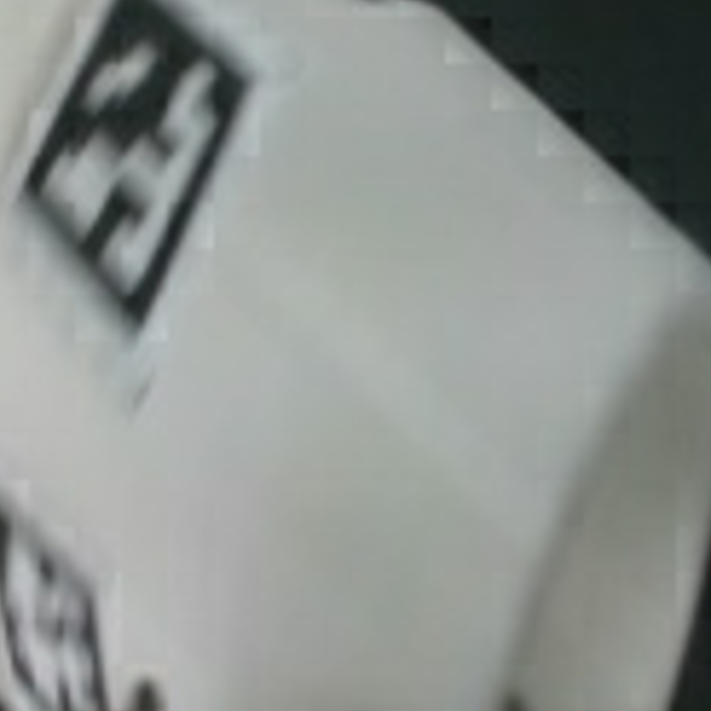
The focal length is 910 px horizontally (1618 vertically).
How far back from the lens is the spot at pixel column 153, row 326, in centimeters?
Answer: 9.0 centimeters.
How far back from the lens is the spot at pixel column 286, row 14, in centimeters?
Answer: 9.5 centimeters.
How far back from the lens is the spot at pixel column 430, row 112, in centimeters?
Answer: 9.2 centimeters.
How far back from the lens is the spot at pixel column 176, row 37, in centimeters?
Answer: 9.5 centimeters.
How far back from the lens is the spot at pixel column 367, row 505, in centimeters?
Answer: 8.1 centimeters.
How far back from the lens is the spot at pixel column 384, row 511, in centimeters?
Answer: 8.0 centimeters.
